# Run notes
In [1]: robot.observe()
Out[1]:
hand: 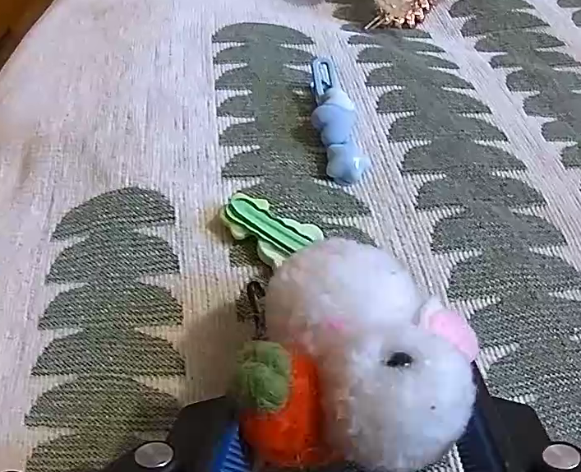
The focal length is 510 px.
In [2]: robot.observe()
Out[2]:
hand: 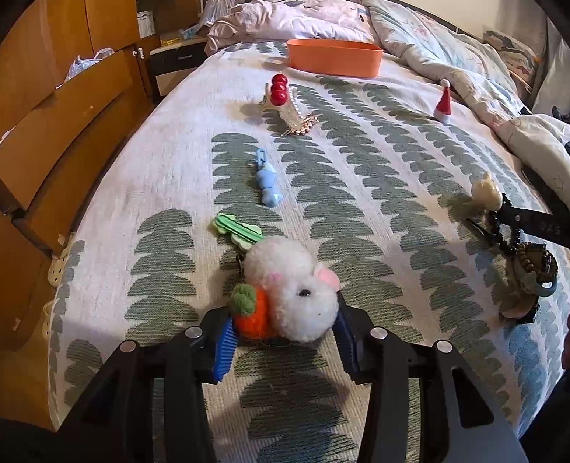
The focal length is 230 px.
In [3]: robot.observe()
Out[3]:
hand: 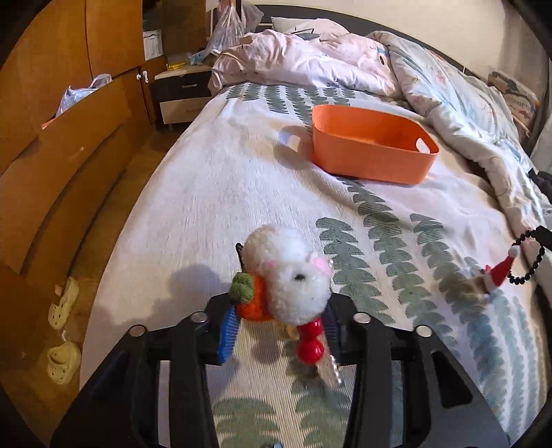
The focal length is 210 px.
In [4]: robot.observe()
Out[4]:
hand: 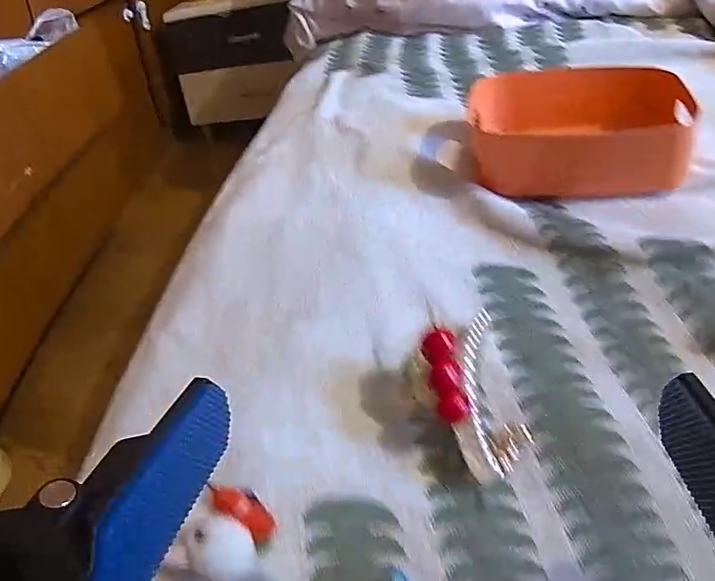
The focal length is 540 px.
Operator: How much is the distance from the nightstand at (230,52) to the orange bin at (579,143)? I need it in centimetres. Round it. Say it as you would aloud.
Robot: One hundred twenty-seven centimetres.
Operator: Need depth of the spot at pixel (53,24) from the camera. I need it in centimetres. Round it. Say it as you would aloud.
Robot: Ninety-one centimetres.
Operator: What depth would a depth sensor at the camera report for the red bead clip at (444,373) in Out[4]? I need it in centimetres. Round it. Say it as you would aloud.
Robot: Twenty-six centimetres.
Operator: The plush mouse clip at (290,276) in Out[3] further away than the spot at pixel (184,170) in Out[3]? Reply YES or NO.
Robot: NO.
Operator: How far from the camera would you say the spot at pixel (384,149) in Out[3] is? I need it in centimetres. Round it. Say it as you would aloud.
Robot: Twenty-four centimetres.
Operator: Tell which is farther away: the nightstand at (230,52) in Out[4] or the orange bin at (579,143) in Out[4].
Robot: The nightstand.
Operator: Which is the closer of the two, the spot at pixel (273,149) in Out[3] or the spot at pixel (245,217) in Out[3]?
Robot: The spot at pixel (245,217) in Out[3].
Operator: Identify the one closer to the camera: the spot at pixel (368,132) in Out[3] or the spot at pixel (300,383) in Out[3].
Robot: The spot at pixel (300,383) in Out[3].
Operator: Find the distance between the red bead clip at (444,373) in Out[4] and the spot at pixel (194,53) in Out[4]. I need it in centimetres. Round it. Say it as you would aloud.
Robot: One hundred forty-five centimetres.
